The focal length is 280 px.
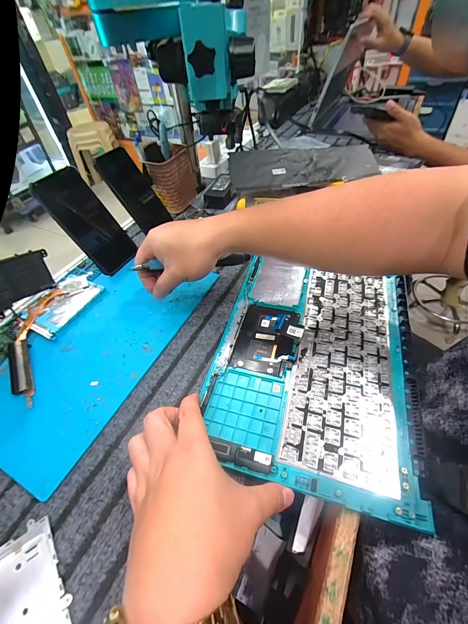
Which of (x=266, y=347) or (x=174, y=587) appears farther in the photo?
(x=266, y=347)

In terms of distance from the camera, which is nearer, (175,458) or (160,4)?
(175,458)

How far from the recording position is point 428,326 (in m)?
1.269

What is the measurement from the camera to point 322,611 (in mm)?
209

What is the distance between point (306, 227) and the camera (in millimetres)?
297

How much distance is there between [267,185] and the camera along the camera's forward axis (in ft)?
1.929

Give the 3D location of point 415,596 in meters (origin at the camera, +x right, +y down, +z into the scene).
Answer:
(0.132, 0.207, 0.203)

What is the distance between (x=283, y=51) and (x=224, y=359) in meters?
1.953

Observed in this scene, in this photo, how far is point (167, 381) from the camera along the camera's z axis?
0.343m

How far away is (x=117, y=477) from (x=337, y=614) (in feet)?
0.703

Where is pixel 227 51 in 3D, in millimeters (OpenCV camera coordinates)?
(-11, -395, 423)

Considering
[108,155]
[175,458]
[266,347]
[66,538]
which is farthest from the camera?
[108,155]

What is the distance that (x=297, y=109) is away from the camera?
3.362 ft

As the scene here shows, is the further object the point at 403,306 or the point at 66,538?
the point at 403,306

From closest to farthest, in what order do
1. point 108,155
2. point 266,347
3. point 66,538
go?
point 66,538, point 266,347, point 108,155

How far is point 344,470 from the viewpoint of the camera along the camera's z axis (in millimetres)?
263

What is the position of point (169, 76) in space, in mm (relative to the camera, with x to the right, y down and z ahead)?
(-102, -374, 443)

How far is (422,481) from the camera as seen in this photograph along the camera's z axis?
0.839 feet

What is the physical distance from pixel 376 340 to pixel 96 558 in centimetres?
36.4

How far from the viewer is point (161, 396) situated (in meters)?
0.329

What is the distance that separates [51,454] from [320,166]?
686mm

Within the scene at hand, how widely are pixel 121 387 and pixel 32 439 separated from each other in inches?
4.02

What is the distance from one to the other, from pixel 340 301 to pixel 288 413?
7.28 inches
